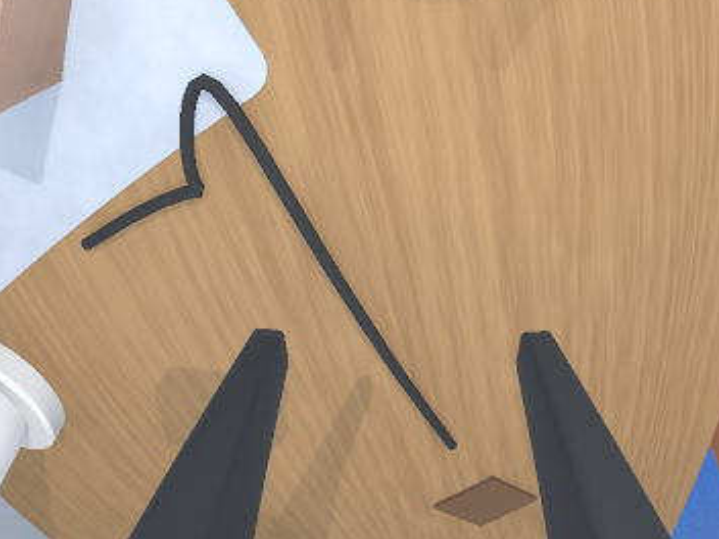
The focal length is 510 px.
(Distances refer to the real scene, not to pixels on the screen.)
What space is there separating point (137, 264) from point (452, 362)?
153 millimetres

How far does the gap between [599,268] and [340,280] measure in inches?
4.41

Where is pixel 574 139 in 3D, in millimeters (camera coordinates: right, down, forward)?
(80, -47, 171)

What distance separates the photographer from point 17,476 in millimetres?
379

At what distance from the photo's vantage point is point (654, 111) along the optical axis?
0.530ft

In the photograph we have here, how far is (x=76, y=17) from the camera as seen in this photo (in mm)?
153

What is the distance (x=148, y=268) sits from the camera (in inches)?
8.59

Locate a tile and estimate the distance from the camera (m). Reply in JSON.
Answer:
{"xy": [485, 501], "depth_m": 0.312}

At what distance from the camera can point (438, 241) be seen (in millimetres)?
200

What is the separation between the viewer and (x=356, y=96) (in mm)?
168

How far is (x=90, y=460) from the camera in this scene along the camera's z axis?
1.082 feet

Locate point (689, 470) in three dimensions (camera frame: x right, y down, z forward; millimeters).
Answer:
(242, 166, 309)

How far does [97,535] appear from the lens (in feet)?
1.40
